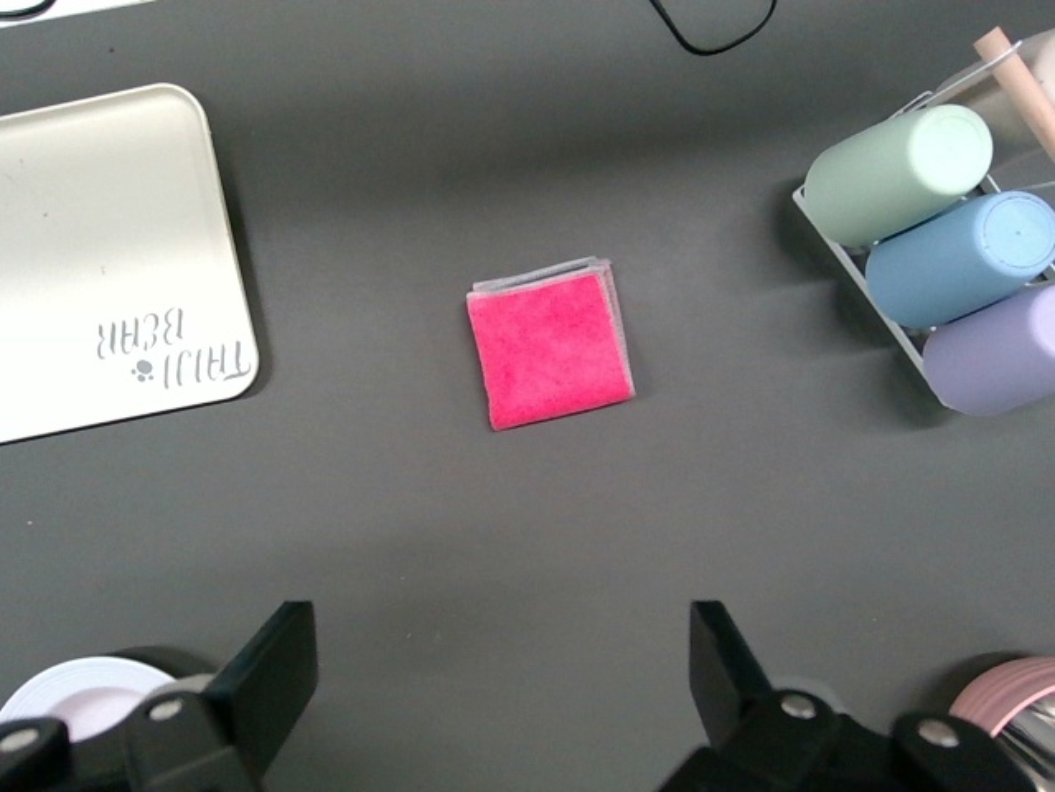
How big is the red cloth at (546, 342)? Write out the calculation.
Real span: about 12.0 cm
Endpoints: (478, 358), (622, 326)
Span in the image = sqrt((622 - 478)^2 + (358 - 326)^2) = 148 px
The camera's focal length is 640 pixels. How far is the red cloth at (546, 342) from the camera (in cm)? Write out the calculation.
Depth = focal length * real span / span in the image = 640 * 12.0 / 148 = 51.9 cm
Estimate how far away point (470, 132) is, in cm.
53.1
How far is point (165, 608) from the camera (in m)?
0.570
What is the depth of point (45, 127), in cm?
54.1
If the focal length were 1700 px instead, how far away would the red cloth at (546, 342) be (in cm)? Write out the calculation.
Depth = focal length * real span / span in the image = 1700 * 12.0 / 148 = 137.8 cm
